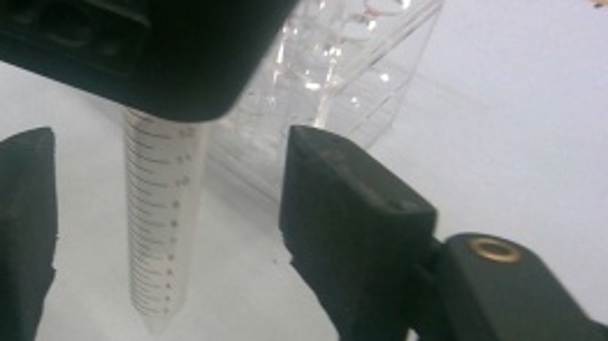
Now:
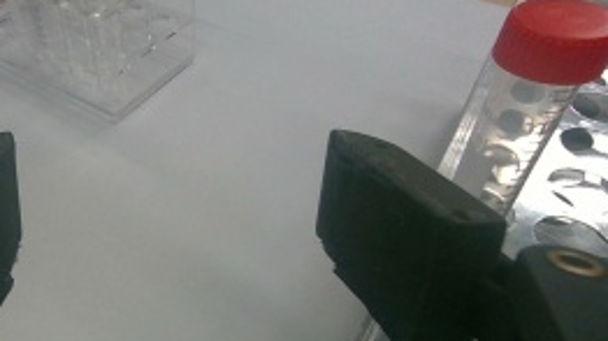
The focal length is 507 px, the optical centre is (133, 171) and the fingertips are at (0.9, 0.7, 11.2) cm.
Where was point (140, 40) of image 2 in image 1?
[346, 104]
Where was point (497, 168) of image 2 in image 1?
out of view
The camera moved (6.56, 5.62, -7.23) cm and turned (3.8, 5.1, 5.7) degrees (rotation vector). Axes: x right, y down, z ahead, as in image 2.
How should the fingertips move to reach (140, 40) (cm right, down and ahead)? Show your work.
Match in image 1: (346, 104)
Lens distortion: small
Corrected for the turn = (346, 104) rotated by (-3.8, -5.1, -5.7) degrees = (288, 122)
Shift in x = 288 - 140 = 148 px
Pixels from centre = 288 - 133 = 155 px
Depth = (focal length * move right - pixels from centre * move ahead) / shift = (507 * 6.56 - 155 * (-7.23)) / 148 = (3325.92 - (-1120.65)) / 148 = 4446.57 / 148 = 30.0 cm
Right of the camera = (x - centre x) * depth / focal length = (140 - 133) * 30.0 / 507 = 0.4 cm
Down from the camera = (y - centre y) * depth / focal length = (40 - 171) * 30.0 / 507 = -7.8 cm
Offset = (right, down, depth) - fingertips = (0.4, -7.8, 30.0) - (0.9, 0.7, 11.2) = (-0.5, -8.5, 18.8) cm
If I closed now, would that point be between the fingertips? no
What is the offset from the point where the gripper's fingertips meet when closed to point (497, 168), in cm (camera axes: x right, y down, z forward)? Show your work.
Match in image 1: out of view, so can't triangulate
Depth ≈ 13.1 cm
Right of the camera = (x - centre x) * depth / focal length = (497 - 133) * 13.1 / 507 = 9.4 cm
Down from the camera = (y - centre y) * depth / focal length = (168 - 171) * 13.1 / 507 = -0.1 cm
Offset = (right, down, depth) - fingertips = (9.4, -0.1, 13.1) - (0.9, 0.7, 11.2) = (8.5, -0.8, 1.9) cm
If I closed now, would that point be between the fingertips? no
